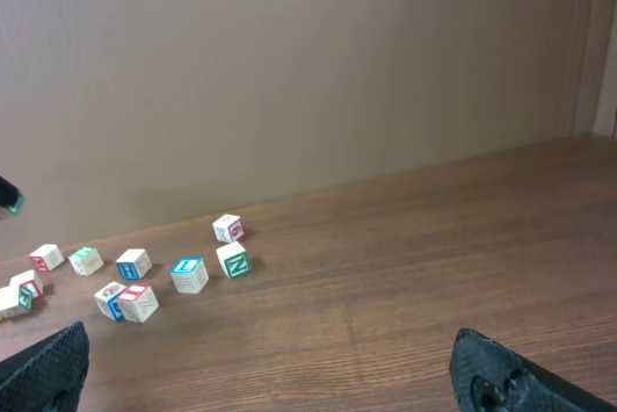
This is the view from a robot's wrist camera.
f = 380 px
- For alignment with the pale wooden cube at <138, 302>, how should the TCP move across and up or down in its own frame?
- 14.6 centimetres to the left and 19.3 centimetres down
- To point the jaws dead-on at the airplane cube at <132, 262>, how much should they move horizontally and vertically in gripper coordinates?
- 18.1 centimetres to the left and 19.6 centimetres down
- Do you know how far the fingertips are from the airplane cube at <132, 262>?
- 43.3 centimetres
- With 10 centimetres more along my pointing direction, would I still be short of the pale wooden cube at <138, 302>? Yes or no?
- yes
